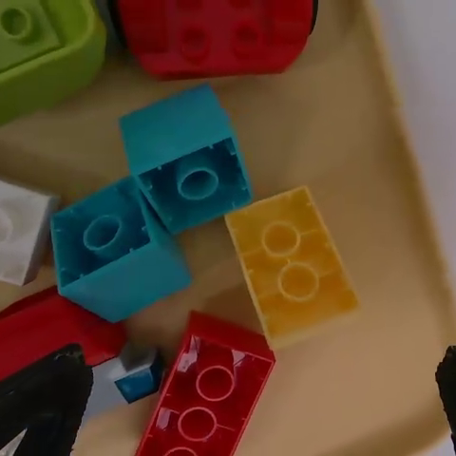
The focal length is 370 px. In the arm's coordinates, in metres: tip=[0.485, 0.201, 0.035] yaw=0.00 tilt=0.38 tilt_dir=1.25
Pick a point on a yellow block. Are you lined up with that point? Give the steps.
Yellow block: pixel (293, 271)
Spot straight below the gripper: (245, 306)
Offset right in the image ≈ 0.014 m
Offset up in the image ≈ 0.018 m
Image right, in the arm's axes = (cos(yaw), sin(yaw)) = (cos(0.00), sin(0.00)) = (1.000, 0.000)
Image up, in the arm's axes = (-sin(yaw), cos(yaw)) = (0.000, 1.000)
Move = offset right × image right + offset up × image up = 0.014 × (1.000, 0.000) + 0.018 × (0.000, 1.000) = (0.014, 0.018) m
Goal = tip + move = (0.485, 0.201) + (0.014, 0.018) = (0.499, 0.219) m
Distance to move = √(0.014² + 0.018²) = 0.023 m
Lined up (within 0.02 m)? 0.023 ≥ 0.02, so no
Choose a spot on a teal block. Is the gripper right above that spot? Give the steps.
Teal block: pixel (178, 133)
Spot straight below the gripper: (245, 306)
Offset right in the image ≈ -0.022 m
Offset up in the image ≈ 0.062 m
Image right, in the arm's axes = (cos(yaw), sin(yaw)) = (cos(0.00), sin(0.00)) = (1.000, 0.000)
Image up, in the arm's axes = (-sin(yaw), cos(yaw)) = (0.000, 1.000)
Move = offset right × image right + offset up × image up = -0.022 × (1.000, 0.000) + 0.062 × (0.000, 1.000) = (-0.022, 0.062) m
Goal = tip + move = (0.485, 0.201) + (-0.022, 0.062) = (0.463, 0.263) m
Distance to move = √((-0.022)² + 0.062²) = 0.066 m
Lined up (within 0.02 m)? 0.066 ≥ 0.02, so no
